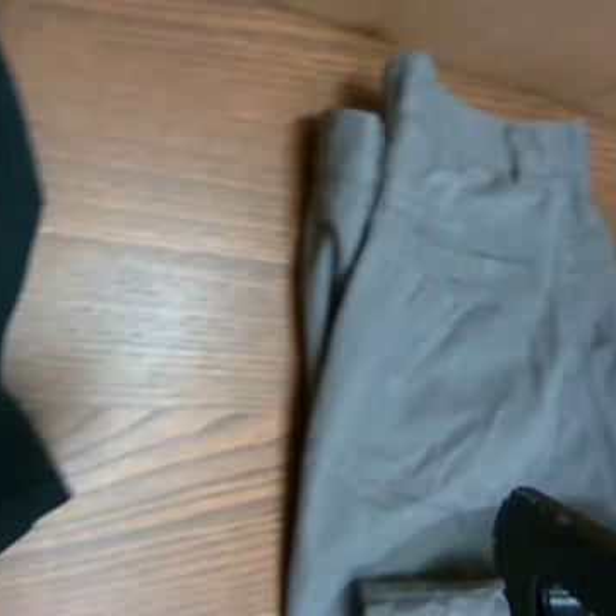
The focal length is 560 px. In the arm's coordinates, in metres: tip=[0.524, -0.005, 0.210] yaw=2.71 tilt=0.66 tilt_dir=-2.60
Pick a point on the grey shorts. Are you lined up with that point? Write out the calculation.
Grey shorts: at (479, 396)
Spot straight below the gripper: (70, 398)
Gap right in the picture ~ 0.271 m
Gap up in the picture ~ -0.004 m
Picture right, in the arm's axes = (cos(yaw), sin(yaw)) = (cos(2.71), sin(2.71)) = (-0.908, 0.418)
Picture up, in the arm's axes = (-sin(yaw), cos(yaw)) = (-0.418, -0.908)
Move = gap right * picture right + gap up * picture up = 0.271 * (-0.908, 0.418) + (-0.004) * (-0.418, -0.908) = (-0.244, 0.117) m
New position = tip + move = (0.524, -0.005) + (-0.244, 0.117) = (0.280, 0.112) m
Length of the move = sqrt((-0.244)**2 + 0.117**2) = 0.271 m
Lined up (within 0.02 m)? 0.271 >= 0.02, so no
